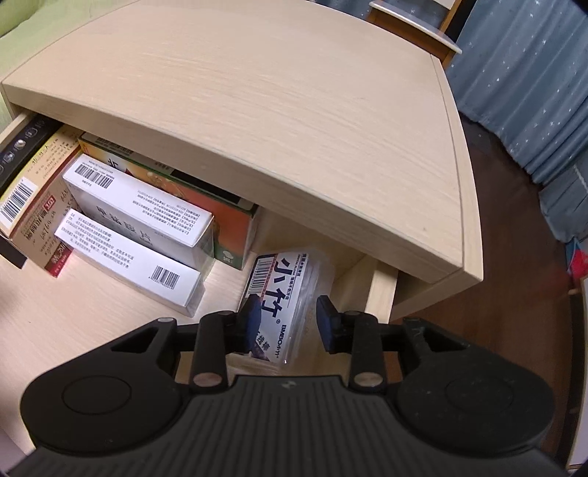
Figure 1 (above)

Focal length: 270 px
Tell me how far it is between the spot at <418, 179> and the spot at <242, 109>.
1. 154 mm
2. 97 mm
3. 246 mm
2. 97 mm
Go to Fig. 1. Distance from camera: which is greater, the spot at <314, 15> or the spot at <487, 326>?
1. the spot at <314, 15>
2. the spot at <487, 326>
2. the spot at <487, 326>
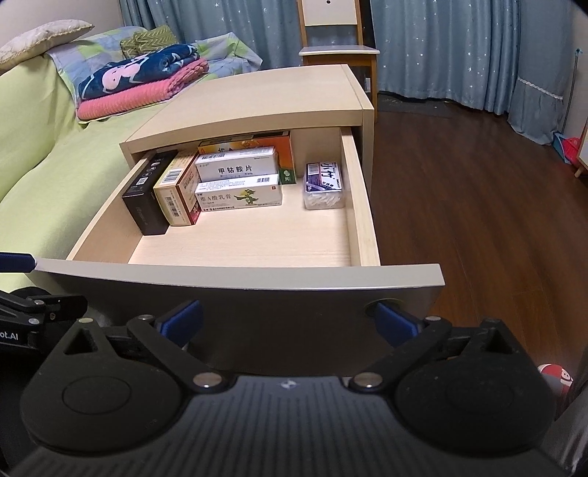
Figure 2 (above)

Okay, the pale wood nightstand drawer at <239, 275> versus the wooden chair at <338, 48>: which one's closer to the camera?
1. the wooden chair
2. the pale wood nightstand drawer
2. the pale wood nightstand drawer
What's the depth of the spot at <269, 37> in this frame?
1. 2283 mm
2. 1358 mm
2. 1358 mm
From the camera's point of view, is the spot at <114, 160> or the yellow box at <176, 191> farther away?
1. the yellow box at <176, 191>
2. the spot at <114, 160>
2. the spot at <114, 160>
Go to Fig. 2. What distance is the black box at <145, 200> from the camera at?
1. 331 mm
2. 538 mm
1. 331 mm
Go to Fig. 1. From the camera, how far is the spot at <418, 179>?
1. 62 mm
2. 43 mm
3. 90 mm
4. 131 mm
4. 131 mm
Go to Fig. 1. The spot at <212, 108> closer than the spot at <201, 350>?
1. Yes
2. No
2. No
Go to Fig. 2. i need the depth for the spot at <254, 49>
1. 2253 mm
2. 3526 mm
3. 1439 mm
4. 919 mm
3. 1439 mm
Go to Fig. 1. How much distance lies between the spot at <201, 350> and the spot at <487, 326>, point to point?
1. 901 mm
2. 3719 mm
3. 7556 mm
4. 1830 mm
1. 901 mm
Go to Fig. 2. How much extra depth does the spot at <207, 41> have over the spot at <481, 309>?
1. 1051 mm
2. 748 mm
2. 748 mm
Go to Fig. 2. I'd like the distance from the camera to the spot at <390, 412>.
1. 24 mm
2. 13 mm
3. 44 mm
3. 44 mm
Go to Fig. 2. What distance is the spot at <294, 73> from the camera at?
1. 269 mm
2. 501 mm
2. 501 mm
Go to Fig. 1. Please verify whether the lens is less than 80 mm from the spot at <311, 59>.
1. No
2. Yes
1. No
